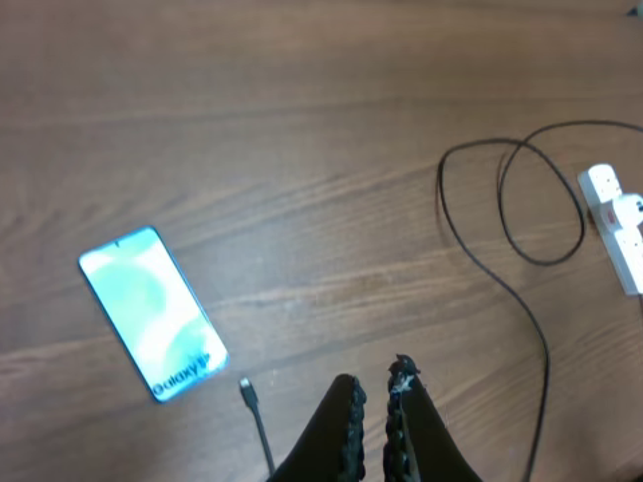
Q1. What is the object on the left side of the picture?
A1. A phone

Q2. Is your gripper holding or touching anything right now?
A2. No, the gripper doesn't appear to be holding anything.

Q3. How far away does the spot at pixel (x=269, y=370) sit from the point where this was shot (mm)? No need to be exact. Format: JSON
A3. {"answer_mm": 455}

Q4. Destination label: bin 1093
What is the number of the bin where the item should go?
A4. Bin 1093

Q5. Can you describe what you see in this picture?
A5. A wooden surface with a phone, a cable with a small metal connector, a long dark cord and a white power strip, seen from above a black gripper.

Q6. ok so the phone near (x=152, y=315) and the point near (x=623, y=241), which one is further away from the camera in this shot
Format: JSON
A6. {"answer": "point near (x=623, y=241)"}

